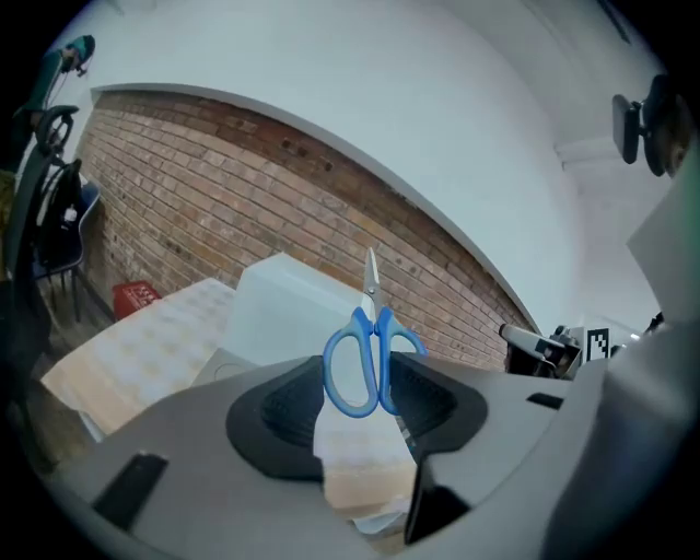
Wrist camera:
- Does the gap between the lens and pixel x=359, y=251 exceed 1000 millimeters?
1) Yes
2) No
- 2
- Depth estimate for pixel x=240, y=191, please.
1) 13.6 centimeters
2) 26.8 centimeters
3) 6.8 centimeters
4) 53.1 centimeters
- 4
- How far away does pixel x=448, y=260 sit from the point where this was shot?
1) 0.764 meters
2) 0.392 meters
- 1
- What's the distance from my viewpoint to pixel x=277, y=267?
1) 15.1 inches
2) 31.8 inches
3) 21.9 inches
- 1
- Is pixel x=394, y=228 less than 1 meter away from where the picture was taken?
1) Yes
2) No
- 1
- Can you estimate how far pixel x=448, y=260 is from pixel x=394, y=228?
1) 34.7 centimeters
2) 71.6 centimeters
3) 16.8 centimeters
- 1
